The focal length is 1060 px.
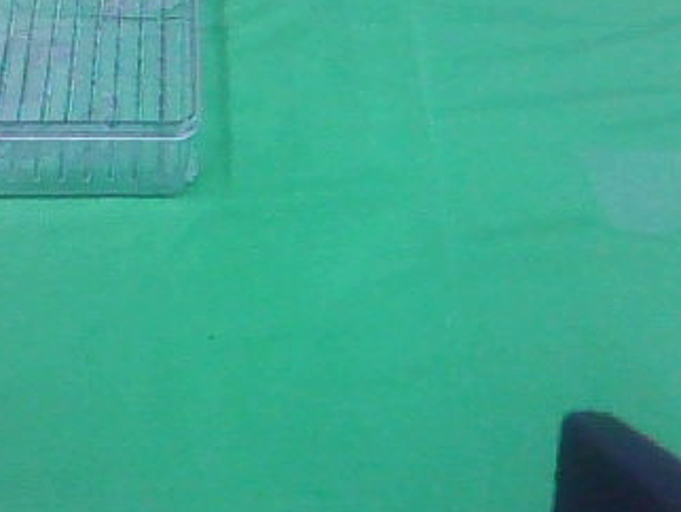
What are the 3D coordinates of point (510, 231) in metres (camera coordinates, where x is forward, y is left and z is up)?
(0.462, -0.072, 0.011)

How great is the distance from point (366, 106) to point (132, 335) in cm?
16.6

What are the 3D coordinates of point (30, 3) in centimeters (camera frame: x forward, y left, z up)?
(52.0, 15.7, 12.8)

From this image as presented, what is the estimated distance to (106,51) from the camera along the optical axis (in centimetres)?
50.4

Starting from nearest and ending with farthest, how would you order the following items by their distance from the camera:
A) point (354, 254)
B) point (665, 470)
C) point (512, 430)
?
point (665, 470)
point (512, 430)
point (354, 254)

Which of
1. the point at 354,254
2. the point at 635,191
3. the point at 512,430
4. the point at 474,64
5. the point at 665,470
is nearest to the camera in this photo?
the point at 665,470

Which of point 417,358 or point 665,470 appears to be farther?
point 417,358

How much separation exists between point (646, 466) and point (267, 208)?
356 millimetres

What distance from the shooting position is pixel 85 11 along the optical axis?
521mm

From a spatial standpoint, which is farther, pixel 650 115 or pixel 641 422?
pixel 650 115

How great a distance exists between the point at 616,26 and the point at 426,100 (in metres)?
0.118

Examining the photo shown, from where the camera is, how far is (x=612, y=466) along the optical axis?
10.8 cm

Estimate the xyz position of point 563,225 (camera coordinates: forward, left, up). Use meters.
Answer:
(0.468, -0.095, 0.013)

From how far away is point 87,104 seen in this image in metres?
0.481

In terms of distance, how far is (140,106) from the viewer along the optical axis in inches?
19.01

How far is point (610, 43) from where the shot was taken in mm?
546

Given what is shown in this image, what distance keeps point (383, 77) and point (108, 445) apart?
0.231m

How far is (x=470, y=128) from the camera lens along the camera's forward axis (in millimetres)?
498

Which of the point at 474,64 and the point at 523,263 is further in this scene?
the point at 474,64

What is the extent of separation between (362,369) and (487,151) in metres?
0.134

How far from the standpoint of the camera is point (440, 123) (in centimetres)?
49.8

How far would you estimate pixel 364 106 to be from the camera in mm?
500
